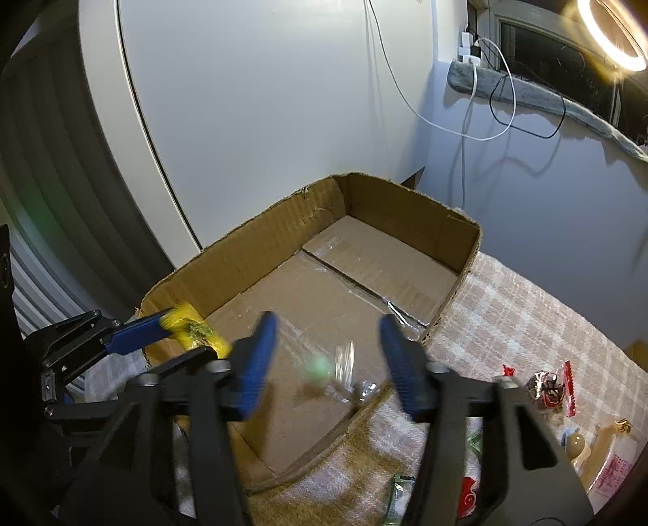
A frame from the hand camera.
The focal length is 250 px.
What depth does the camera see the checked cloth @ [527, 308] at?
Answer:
19.0 centimeters
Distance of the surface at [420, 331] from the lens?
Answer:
19.0 centimeters
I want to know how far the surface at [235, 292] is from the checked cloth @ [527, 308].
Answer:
29.7 centimeters
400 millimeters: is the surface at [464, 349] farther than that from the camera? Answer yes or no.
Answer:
no
